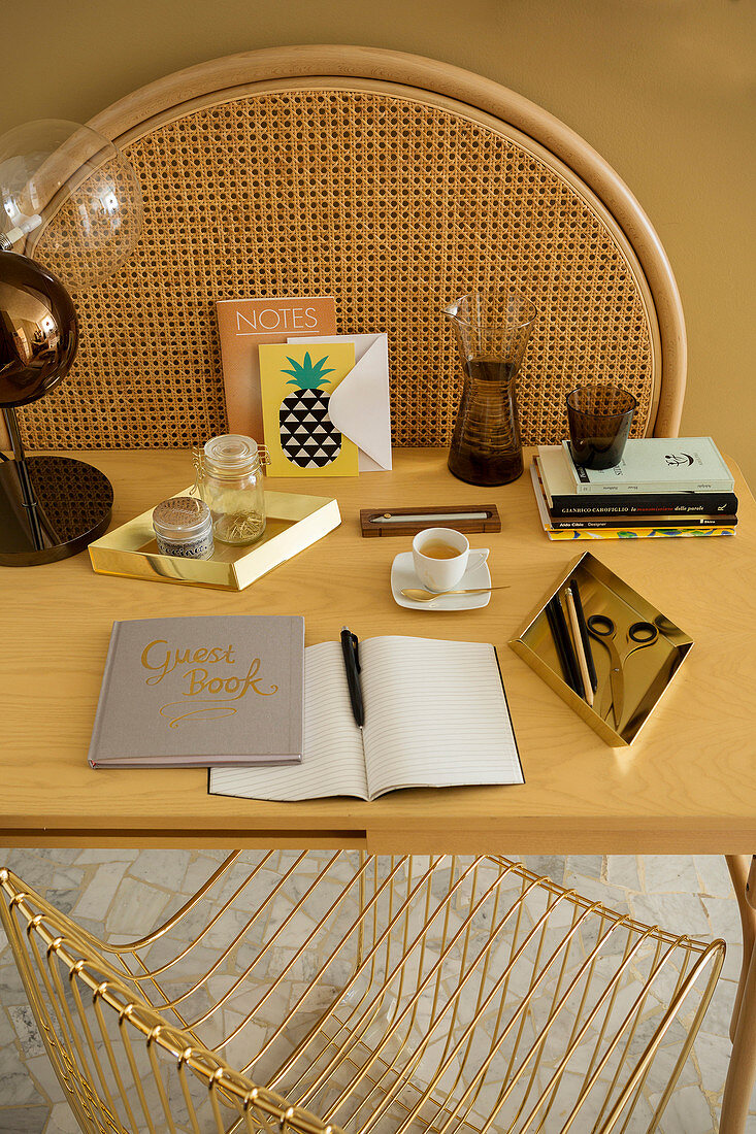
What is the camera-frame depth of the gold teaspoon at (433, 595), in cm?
99.7
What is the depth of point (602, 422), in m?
1.105
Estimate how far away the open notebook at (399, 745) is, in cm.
84.4
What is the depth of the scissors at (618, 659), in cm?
94.0
